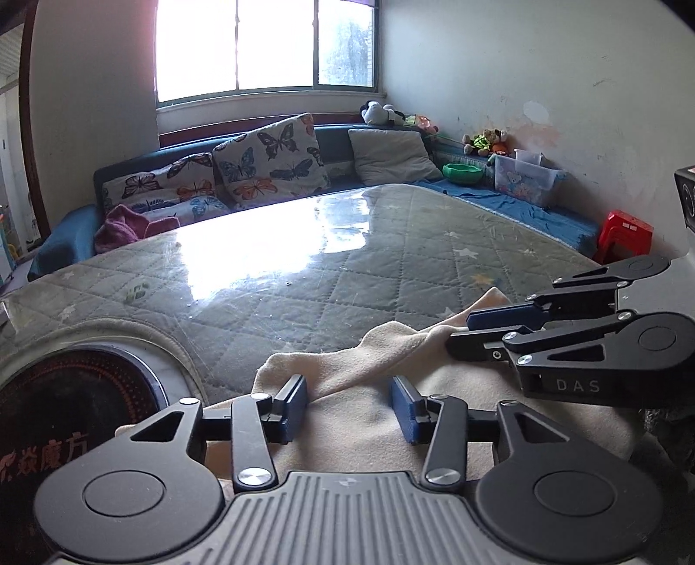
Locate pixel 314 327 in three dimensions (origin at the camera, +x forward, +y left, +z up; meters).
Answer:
(0.233, 0.025, -0.017)

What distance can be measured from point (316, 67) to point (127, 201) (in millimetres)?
2041

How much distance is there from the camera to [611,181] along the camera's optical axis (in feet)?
4.325

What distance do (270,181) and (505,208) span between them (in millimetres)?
1259

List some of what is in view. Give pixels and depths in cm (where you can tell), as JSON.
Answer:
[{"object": "clear storage box", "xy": [528, 178]}, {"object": "cream garment", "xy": [374, 417], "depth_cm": 13.7}, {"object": "magenta cloth", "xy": [126, 224], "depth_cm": 112.0}, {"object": "table", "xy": [330, 278], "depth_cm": 29.1}, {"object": "blue sofa", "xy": [70, 235]}, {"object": "red stool", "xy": [626, 233]}]

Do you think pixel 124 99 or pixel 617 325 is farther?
pixel 124 99

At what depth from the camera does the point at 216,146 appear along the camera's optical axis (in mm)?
1517

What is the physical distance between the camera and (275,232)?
388mm

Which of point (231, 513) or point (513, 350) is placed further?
point (513, 350)

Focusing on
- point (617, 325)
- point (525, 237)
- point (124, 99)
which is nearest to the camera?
point (617, 325)

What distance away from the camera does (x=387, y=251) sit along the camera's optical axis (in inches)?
13.43

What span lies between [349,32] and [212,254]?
10.171 ft

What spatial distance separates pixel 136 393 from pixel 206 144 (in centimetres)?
172.0

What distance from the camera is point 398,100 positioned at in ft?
8.291

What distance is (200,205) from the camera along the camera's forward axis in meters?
1.358

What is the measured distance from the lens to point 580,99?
1254 millimetres

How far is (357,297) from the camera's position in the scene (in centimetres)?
26.7

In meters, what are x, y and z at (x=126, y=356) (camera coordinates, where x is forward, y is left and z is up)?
(0.206, 0.174, -0.040)
